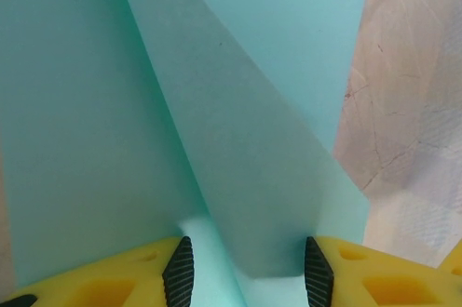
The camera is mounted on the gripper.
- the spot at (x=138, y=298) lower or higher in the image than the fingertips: lower
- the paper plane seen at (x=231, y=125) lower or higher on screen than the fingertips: higher
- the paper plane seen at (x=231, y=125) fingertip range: 0.037 m
